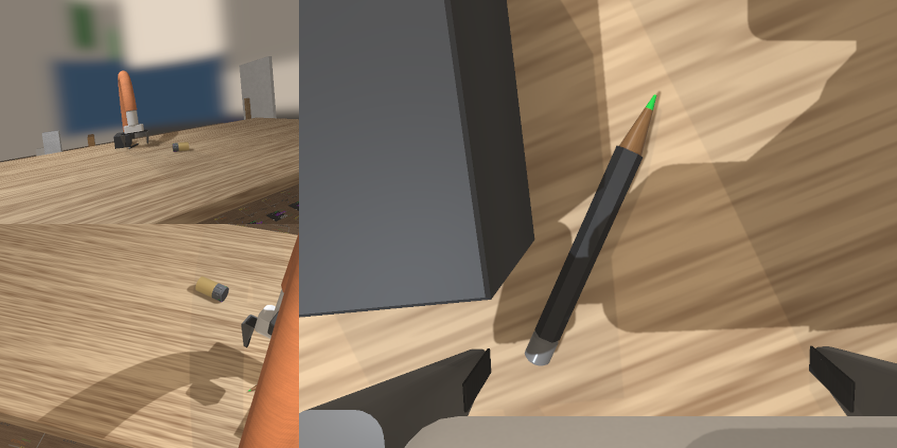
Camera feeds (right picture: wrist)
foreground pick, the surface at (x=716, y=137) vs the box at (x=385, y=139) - The box at (x=385, y=139).
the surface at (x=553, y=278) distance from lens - 136 mm.
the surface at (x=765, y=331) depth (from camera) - 141 mm.
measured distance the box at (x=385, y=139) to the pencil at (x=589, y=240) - 69 mm.
